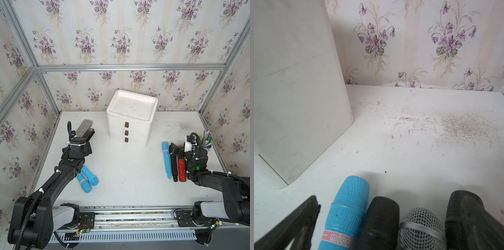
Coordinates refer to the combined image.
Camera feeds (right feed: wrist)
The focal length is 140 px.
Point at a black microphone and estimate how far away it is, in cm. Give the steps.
Location: (381, 216)
Edges: (361, 222), (399, 226)
Span in the image = sqrt((399 - 361)**2 + (226 - 222)**2) = 38 px
Actual span ~ 4.3 cm
Depth = focal length * actual span / span in the image = 140 * 4.3 / 38 = 15.8 cm
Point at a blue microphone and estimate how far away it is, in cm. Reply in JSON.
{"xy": [347, 208], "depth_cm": 16.5}
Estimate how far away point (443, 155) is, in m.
0.26
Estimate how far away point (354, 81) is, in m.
0.51
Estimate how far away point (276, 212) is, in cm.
20.1
